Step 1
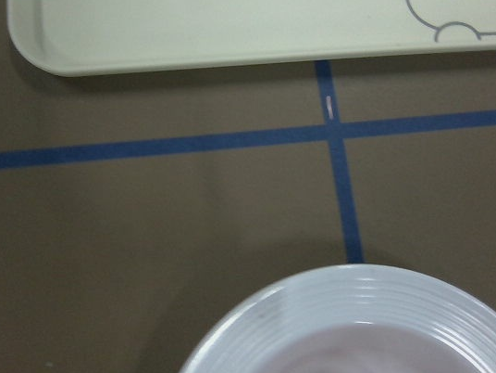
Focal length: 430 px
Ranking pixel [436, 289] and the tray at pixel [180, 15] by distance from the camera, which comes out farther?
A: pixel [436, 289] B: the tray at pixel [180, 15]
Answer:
B
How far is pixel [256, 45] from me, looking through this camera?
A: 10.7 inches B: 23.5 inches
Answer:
A
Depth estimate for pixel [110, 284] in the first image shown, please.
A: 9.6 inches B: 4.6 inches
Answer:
A
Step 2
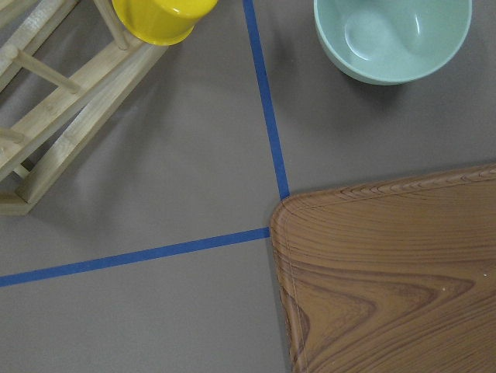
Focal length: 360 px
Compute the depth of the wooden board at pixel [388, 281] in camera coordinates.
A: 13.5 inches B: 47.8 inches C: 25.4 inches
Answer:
A
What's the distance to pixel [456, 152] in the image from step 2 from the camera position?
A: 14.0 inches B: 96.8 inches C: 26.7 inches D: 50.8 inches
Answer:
A
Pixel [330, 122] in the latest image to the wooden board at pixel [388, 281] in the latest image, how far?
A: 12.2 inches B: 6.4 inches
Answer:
B
